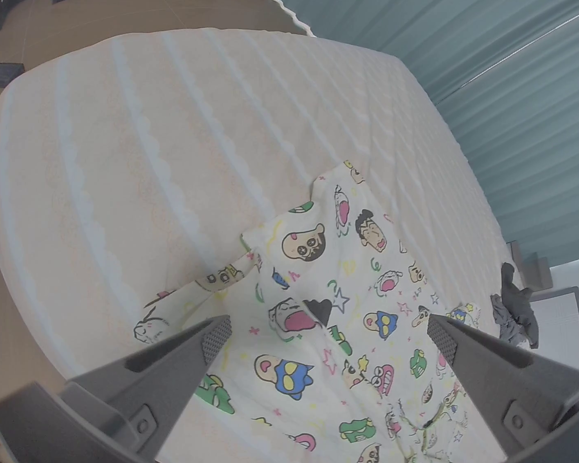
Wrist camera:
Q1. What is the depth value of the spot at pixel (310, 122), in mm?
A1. Its depth is about 315 millimeters.

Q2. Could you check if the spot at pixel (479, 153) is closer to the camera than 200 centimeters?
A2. yep

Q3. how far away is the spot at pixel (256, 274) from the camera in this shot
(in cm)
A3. Looks like 20.3 centimeters.

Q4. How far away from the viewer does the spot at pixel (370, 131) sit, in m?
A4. Its depth is about 0.393 meters.

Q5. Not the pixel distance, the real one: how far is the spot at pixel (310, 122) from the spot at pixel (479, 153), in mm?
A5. About 1438 millimeters.

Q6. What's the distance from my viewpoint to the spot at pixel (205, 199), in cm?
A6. It's about 20.6 centimeters away.

